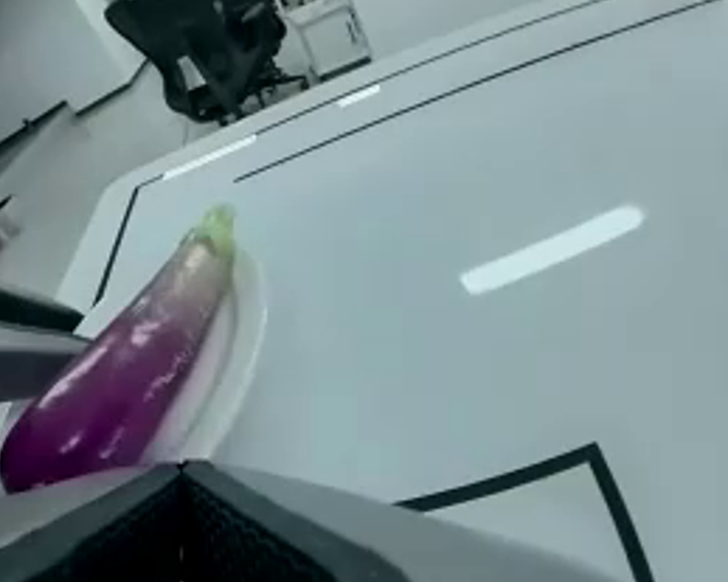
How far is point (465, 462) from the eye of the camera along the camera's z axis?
0.477 ft

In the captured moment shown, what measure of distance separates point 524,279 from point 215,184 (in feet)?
0.814

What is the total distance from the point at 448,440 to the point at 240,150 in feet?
1.011

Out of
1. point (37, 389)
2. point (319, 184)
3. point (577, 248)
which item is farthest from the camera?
point (319, 184)

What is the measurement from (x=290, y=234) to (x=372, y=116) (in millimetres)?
140

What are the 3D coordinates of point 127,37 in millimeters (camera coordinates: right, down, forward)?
(-983, -1177, 1513)

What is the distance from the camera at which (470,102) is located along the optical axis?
0.306 metres

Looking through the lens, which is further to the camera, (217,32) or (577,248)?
(217,32)

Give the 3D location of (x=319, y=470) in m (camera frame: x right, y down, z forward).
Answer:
(-0.013, 0.065, 0.152)

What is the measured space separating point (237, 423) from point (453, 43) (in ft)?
1.287

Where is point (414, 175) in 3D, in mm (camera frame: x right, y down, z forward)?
(32, -68, 263)

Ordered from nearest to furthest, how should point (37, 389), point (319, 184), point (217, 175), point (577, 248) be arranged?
point (37, 389) → point (577, 248) → point (319, 184) → point (217, 175)

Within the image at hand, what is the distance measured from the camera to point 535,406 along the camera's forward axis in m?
0.154

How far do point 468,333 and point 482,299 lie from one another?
0.018 meters

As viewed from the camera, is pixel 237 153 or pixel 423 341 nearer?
pixel 423 341

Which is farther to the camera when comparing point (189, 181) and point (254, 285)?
point (189, 181)

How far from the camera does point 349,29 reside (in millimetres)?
2394

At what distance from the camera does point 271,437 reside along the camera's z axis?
0.164 meters

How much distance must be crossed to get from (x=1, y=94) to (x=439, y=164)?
6.098 meters

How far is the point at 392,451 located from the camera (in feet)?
0.501

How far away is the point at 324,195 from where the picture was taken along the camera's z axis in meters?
0.275

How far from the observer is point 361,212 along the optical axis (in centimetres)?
25.2

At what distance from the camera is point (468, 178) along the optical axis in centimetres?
24.8
